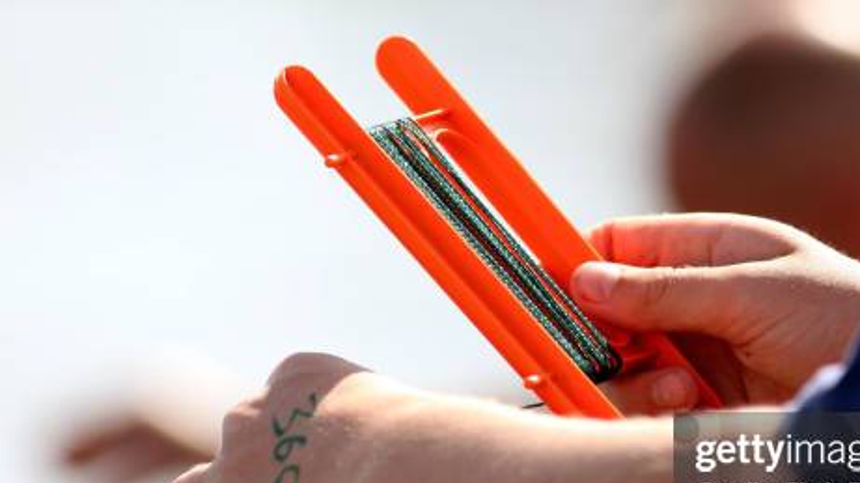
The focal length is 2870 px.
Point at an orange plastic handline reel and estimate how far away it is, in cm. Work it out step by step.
Location: (446, 243)
Opposite edges: (301, 68), (707, 407)
Size in pixels = sqrt((707 - 301)^2 + (407 - 68)^2) = 529 px
True size: about 16.5 cm
Depth = focal length * true size / size in pixels = 2870 * 16.5 / 529 = 89.5 cm
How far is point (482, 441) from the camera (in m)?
0.756
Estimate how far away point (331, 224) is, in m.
1.276
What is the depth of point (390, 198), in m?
0.892
